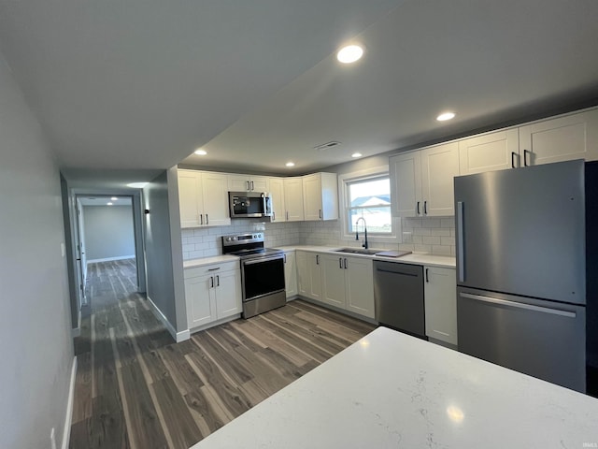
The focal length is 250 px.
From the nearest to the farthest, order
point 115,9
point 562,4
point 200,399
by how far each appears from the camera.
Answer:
point 115,9, point 562,4, point 200,399

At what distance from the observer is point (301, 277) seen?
4355 mm

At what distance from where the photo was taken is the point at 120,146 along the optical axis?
2078 millimetres

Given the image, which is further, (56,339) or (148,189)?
(148,189)

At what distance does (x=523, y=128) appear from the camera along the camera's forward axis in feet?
7.52

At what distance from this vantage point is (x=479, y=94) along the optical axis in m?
1.94

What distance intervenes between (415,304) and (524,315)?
102 cm

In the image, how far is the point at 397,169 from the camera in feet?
10.7

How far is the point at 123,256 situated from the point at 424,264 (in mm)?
11554

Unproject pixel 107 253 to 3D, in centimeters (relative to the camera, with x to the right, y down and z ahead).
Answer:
(-762, 114, 1003)

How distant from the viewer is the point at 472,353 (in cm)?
232

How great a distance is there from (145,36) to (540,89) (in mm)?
2617

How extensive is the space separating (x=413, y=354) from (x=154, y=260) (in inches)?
162

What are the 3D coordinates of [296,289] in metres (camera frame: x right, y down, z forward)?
(-0.04, 1.14, 4.41)

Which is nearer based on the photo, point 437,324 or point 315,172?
point 437,324

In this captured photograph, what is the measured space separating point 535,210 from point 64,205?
5255 mm

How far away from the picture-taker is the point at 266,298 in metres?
3.95

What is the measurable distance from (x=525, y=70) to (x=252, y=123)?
79.8 inches

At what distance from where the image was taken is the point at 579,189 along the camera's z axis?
1.78 metres

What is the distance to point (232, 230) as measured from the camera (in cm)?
428

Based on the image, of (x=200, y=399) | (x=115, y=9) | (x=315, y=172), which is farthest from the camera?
(x=315, y=172)

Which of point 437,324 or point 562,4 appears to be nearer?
point 562,4

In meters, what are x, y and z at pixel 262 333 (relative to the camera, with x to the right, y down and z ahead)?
(-0.48, 1.41, 3.26)
